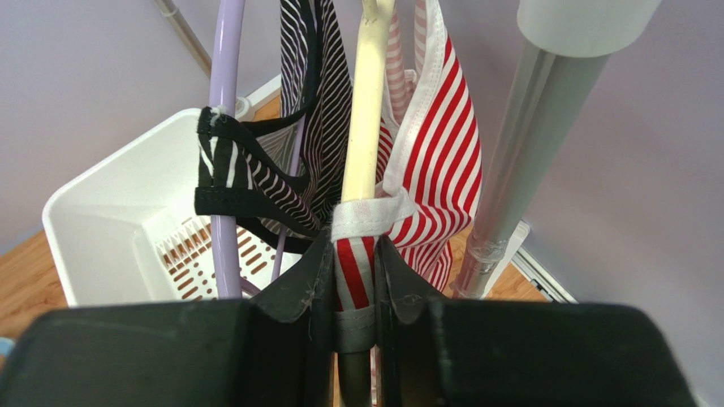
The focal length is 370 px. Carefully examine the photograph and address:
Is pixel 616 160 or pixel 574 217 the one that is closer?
pixel 616 160

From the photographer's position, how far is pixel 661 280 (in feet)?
1.200

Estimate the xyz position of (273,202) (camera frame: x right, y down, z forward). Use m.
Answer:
(-0.047, 0.000, 0.206)

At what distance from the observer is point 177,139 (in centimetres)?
58.2

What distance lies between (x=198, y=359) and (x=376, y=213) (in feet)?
0.326

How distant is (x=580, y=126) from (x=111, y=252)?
0.671 metres

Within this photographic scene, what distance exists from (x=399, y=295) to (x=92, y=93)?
2.386 ft

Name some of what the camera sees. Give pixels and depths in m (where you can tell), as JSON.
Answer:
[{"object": "pole", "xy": [527, 144], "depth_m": 0.114}, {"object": "basket", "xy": [102, 204], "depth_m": 0.585}, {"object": "purple hanger", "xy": [225, 76]}, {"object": "cream-coloured hanger", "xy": [366, 102]}]

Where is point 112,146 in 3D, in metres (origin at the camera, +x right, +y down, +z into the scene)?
(-0.473, -0.107, 0.698)

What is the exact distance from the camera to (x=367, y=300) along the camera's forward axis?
11.6cm

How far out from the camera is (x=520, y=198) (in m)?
0.144

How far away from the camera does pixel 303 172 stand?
0.279m

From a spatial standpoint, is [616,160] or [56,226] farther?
[56,226]

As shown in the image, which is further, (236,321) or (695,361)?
(695,361)

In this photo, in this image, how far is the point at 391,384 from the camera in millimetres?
63

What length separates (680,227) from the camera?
31.0 centimetres

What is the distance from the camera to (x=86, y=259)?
523 millimetres

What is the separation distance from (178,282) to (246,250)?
0.124m
